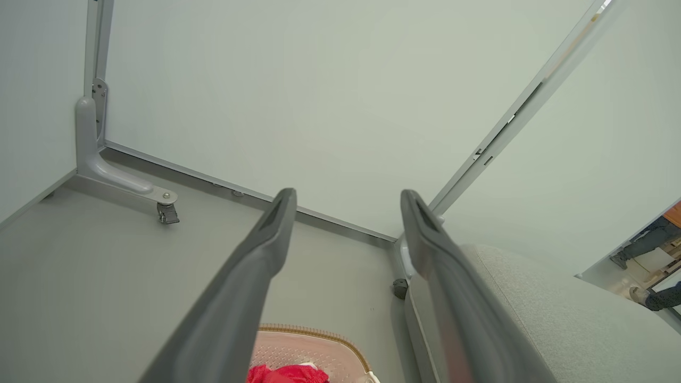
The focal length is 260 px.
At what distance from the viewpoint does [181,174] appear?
805 millimetres

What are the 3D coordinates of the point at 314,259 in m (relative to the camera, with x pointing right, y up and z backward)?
(-0.080, -0.238, -0.797)

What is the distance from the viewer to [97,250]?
1.722ft

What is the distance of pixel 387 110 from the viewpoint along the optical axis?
2.265 ft

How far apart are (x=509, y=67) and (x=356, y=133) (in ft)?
1.41

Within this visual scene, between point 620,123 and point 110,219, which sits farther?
point 620,123

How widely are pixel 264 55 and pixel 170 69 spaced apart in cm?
22.0

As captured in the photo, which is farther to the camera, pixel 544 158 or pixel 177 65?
pixel 544 158

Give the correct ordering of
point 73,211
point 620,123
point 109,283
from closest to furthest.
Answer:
1. point 109,283
2. point 73,211
3. point 620,123

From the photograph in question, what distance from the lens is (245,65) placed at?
1.963 ft

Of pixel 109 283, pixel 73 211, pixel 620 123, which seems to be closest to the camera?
pixel 109 283

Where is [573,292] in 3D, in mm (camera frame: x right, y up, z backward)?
(563, -271, -606)

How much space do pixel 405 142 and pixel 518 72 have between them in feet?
1.11

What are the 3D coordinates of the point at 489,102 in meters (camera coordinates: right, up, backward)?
(0.405, 0.216, -0.705)

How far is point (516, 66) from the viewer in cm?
65.8

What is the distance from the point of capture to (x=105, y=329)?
0.43 m

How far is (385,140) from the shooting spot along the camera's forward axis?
73.7 cm

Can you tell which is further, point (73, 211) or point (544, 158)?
point (544, 158)

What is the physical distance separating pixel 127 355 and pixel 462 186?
92.6cm

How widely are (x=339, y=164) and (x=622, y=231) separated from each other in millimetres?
1289

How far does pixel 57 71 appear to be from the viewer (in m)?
0.40

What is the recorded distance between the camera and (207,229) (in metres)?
0.70

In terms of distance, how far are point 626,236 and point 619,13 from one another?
100.9 cm
